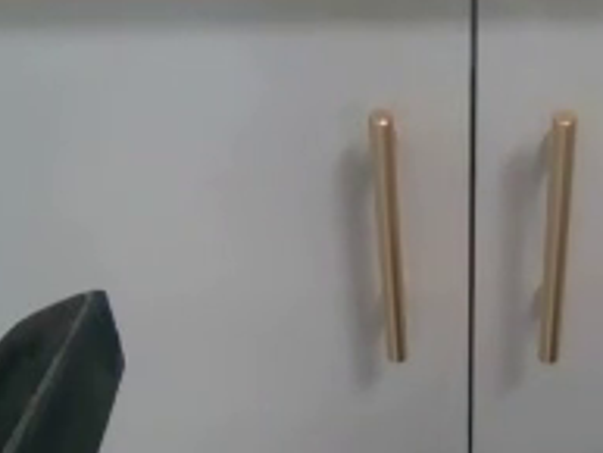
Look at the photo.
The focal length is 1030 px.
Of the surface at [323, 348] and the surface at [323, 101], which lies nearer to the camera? The surface at [323, 101] is closer.
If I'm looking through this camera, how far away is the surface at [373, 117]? It's 43.6 cm away.
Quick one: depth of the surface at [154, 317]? It's 52.2 cm away.
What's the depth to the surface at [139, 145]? Estimated at 46.0 cm.
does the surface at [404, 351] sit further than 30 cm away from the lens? Yes
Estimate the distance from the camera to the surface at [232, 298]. It's about 51.0 cm away.
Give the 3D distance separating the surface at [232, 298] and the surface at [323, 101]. Around 12.1 cm.
